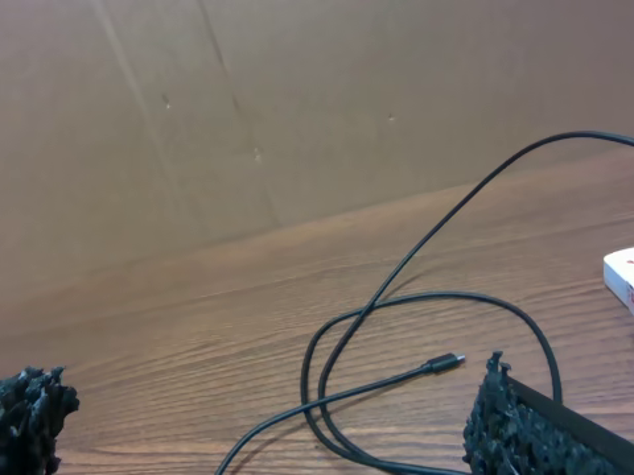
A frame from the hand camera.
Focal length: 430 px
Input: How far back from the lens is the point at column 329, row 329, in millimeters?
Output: Roughly 410 mm.
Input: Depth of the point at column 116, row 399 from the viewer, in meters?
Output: Roughly 0.404 m.
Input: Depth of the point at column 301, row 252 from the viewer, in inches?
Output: Roughly 22.2 in.
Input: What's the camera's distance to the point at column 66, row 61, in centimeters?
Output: Roughly 58.0 cm.
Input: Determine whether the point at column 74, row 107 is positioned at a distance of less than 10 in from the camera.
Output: No.
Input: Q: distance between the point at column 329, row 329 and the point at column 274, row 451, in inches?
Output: Roughly 5.1 in.
